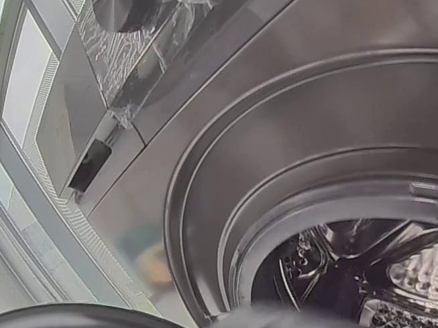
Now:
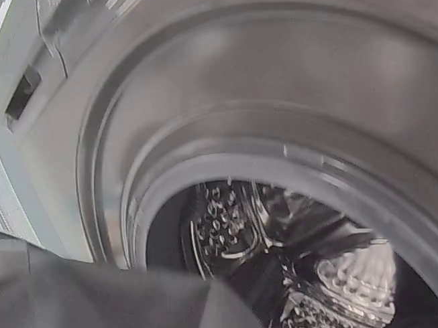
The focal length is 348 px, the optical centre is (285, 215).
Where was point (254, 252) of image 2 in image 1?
[325, 268]
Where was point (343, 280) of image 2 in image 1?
[414, 279]
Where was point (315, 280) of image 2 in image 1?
[388, 284]
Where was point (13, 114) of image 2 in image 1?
[79, 186]
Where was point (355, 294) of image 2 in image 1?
[429, 289]
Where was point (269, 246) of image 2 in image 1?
[337, 260]
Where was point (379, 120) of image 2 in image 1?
out of view
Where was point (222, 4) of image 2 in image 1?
[327, 59]
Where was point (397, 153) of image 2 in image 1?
out of view
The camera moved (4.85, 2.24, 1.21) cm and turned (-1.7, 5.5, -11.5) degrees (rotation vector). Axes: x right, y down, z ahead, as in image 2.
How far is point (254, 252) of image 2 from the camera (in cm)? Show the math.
Match in image 1: (325, 268)
Lens distortion: small
Without the rotation = (325, 268) rotated by (1.7, -5.5, 11.5) degrees = (281, 261)
Parallax in x = 281 - 254 = 27 px
Pixels from centre = 281 - 285 = -4 px
Depth = (focal length × move right - pixels from centre × move ahead) / parallax = (348 × 4.85 - (-4) × 1.21) / 27 = (1687.8 - (-4.84)) / 27 = 1692.64 / 27 = 62.7 cm
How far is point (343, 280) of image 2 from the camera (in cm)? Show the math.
Match in image 1: (414, 279)
Lens distortion: too large to triangulate
Estimated depth ≈ 58.1 cm
